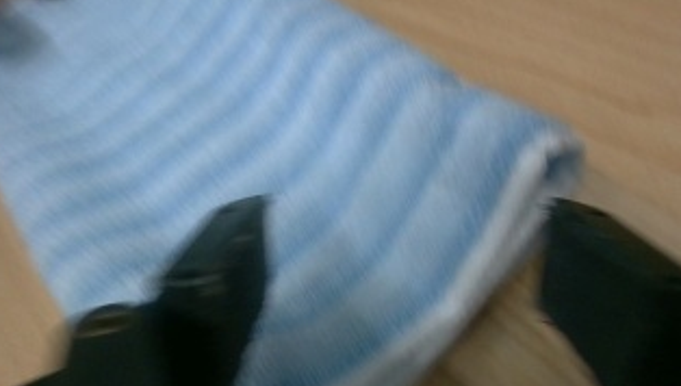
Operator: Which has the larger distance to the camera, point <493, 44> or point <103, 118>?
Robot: It's point <103, 118>.
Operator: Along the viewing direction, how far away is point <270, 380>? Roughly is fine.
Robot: Looks like 12 centimetres.
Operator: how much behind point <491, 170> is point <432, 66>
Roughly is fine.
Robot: It's 3 centimetres farther away.
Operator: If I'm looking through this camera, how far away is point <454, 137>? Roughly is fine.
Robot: About 13 centimetres from the camera.
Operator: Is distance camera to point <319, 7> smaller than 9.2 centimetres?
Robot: No.
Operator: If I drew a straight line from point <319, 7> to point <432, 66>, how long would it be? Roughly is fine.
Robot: Around 6 centimetres.
